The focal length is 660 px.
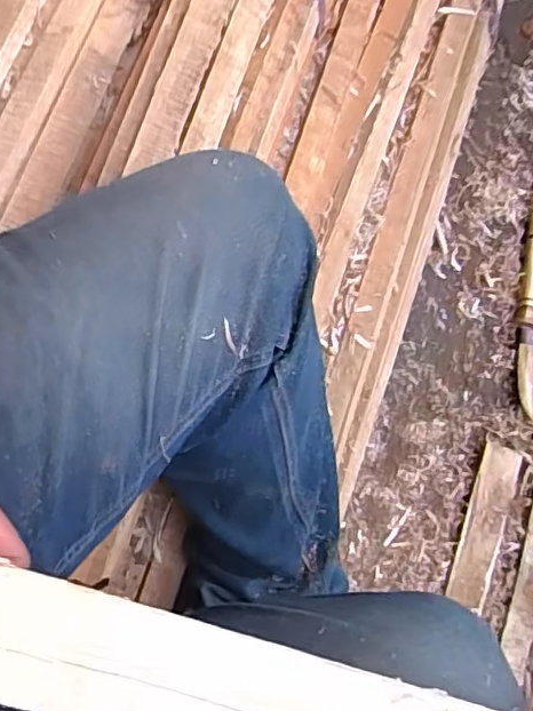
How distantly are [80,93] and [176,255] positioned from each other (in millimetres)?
312

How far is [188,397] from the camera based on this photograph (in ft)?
1.326

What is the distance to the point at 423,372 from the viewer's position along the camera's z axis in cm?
94.5

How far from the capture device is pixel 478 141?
1040 mm

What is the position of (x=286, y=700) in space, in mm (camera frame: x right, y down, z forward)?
(8, 138, 260)

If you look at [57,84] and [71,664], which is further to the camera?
[57,84]

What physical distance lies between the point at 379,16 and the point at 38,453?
0.617 metres

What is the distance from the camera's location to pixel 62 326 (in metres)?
0.365

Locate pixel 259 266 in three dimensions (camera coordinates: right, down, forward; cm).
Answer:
(-0.5, -5.3, 39.8)

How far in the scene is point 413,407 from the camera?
0.940 meters

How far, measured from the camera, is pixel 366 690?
271mm

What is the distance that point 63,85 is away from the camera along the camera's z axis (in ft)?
1.973

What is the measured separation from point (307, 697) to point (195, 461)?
0.239m

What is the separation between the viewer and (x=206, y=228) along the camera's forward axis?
37.9 centimetres

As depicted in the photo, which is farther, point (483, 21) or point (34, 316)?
point (483, 21)

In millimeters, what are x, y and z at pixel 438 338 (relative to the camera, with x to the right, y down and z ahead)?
(246, -23, 961)

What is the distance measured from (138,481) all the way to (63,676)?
167 mm

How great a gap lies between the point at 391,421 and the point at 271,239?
0.574 meters

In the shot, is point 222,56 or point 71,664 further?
point 222,56

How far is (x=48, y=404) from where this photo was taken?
0.360 m

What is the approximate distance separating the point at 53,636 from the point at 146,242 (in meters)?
0.217

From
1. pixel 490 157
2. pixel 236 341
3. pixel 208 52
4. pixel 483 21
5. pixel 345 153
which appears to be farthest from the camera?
pixel 490 157

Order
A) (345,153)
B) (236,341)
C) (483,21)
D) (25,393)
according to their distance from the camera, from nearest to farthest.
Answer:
(25,393), (236,341), (345,153), (483,21)
